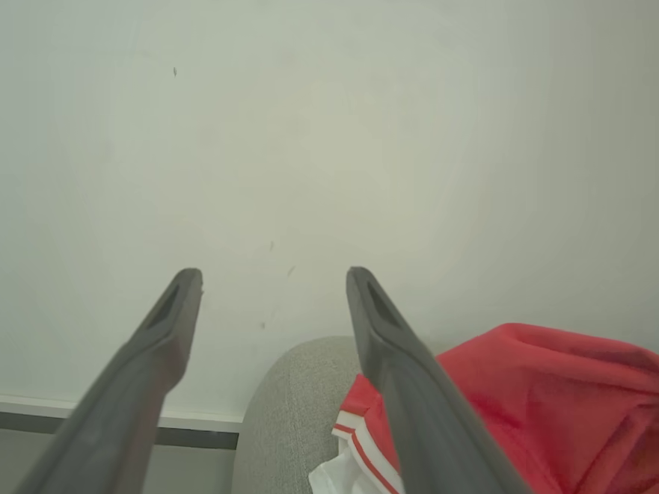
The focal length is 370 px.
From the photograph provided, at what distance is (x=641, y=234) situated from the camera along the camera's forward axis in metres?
0.584

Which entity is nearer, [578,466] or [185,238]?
[578,466]

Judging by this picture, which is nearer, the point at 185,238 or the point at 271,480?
the point at 271,480

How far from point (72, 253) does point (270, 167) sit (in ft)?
0.975

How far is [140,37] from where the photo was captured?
1.330ft

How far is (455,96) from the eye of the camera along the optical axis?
482 mm

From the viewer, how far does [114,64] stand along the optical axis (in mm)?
408

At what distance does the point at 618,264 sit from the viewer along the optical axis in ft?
1.957

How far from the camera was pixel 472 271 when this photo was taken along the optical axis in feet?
1.851

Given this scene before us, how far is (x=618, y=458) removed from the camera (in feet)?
0.570

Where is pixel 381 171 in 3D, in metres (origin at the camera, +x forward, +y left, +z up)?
(0.498, -0.066, 0.099)

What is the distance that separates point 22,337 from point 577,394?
2.152 ft

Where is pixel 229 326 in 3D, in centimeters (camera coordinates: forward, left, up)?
(52.8, 15.1, -12.0)

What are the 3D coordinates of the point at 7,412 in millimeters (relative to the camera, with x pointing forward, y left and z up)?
(503, 523, -268)

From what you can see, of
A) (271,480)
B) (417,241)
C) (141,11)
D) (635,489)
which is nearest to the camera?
(635,489)

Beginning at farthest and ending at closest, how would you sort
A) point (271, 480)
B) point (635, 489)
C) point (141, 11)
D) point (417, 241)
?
point (417, 241), point (141, 11), point (271, 480), point (635, 489)

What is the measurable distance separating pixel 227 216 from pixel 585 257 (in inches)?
21.08

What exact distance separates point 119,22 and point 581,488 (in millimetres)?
566

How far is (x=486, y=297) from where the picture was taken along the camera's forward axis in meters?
0.581

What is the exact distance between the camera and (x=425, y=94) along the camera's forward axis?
1.562 feet

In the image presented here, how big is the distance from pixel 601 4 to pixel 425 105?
0.770ft

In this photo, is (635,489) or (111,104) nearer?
(635,489)

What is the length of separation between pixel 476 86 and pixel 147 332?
0.510 metres
